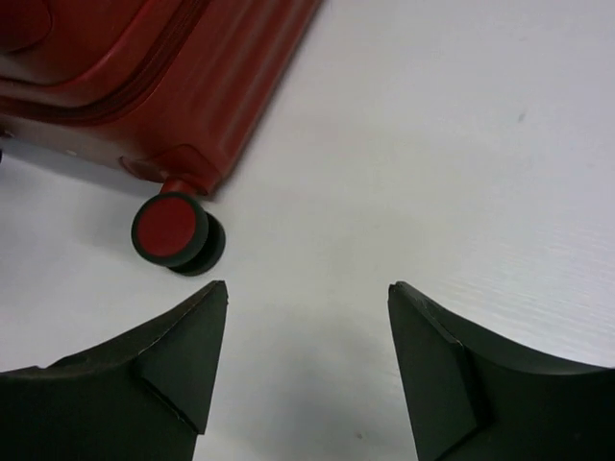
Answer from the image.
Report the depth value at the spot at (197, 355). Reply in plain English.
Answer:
It's 113 mm away.
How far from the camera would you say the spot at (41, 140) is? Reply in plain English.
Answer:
The depth is 347 mm.
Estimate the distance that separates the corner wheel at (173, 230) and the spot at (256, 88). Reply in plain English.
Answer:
Close to 130 mm.
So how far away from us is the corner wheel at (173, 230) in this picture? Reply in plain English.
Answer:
Maybe 267 mm.
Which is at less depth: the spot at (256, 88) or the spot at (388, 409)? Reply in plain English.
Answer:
The spot at (388, 409) is nearer the lens.
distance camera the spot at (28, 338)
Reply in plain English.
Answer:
The camera is 325 mm from the spot at (28, 338).
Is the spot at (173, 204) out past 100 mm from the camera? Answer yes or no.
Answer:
yes
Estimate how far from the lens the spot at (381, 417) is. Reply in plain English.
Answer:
I'd say 225 mm.
